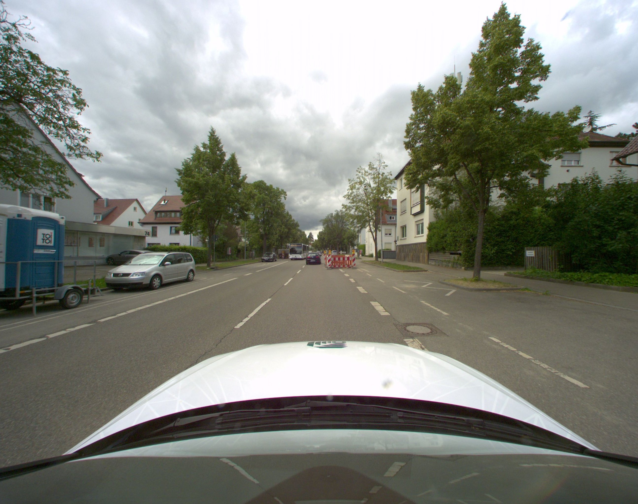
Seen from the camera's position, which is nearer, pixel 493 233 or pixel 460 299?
pixel 460 299

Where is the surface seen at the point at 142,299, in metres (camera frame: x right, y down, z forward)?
(-6.22, 1.65, 8.19)

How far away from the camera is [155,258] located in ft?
35.8

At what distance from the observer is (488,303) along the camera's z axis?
264 inches

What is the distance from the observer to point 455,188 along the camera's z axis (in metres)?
10.9

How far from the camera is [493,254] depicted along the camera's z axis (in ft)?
52.9

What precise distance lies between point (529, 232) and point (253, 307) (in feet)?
60.3

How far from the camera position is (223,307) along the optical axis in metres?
6.71

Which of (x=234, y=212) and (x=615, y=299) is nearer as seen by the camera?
(x=615, y=299)

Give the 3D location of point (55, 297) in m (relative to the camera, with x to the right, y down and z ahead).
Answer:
(-7.56, 1.32, 6.72)

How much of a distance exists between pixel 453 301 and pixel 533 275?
23.3 ft

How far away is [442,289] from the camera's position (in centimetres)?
926

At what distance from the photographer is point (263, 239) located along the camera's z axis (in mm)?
45771

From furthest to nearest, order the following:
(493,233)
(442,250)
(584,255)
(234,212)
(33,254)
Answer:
(234,212) > (442,250) > (493,233) > (584,255) > (33,254)

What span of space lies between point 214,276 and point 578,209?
1820 cm

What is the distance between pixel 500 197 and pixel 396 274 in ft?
21.8

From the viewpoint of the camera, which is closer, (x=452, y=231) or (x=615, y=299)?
(x=615, y=299)

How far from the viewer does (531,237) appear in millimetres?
15938

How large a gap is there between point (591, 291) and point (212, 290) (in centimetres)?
1359

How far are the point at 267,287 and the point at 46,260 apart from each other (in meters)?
6.63

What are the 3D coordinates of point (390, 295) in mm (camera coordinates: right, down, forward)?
(2267, 1512, 8089)

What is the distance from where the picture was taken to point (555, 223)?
33.2 ft

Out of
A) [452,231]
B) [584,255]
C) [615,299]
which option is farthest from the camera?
[452,231]
